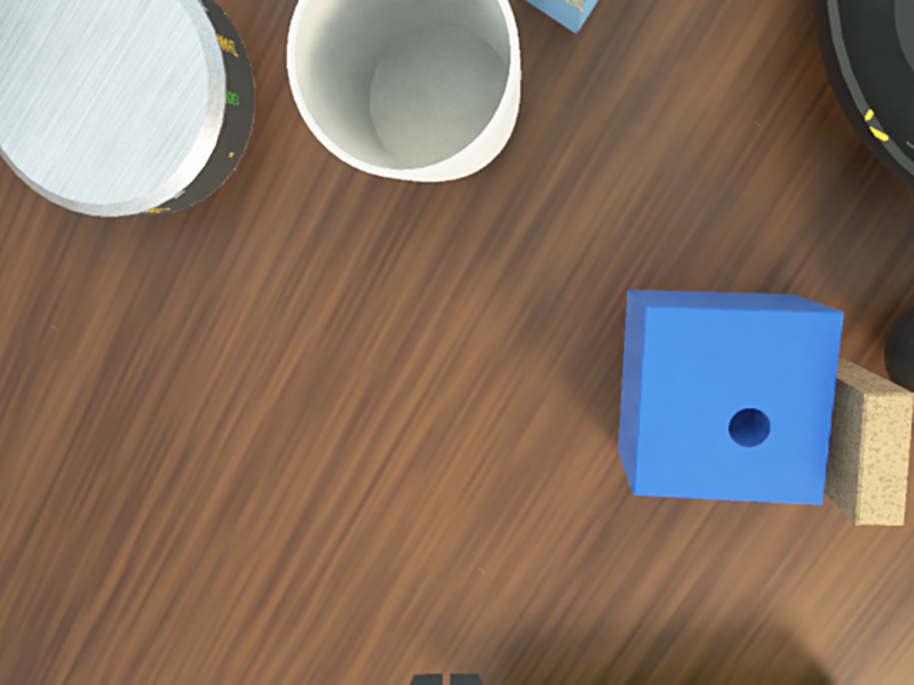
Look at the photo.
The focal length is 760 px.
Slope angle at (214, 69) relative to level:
45 deg
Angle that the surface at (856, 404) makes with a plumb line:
1 deg
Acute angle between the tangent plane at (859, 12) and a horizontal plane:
35 deg
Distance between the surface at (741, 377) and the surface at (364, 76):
156 mm
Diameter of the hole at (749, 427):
13 mm
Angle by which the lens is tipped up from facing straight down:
12 deg
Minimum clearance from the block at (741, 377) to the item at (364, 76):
65 mm
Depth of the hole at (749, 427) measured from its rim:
22 mm
